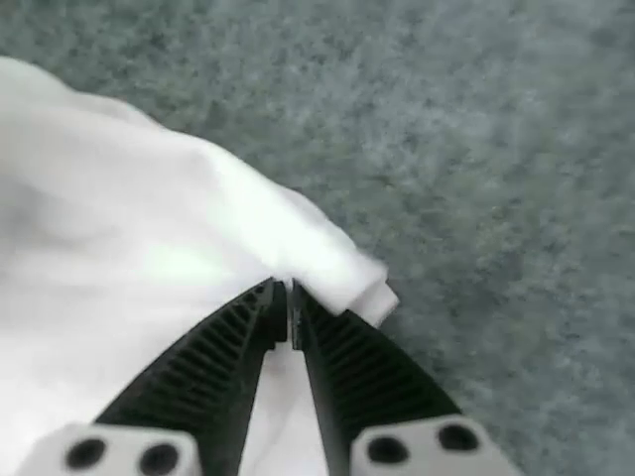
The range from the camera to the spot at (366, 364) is 9.6 cm.
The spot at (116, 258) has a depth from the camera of 12.6 cm.
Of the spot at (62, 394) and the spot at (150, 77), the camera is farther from the spot at (62, 394).
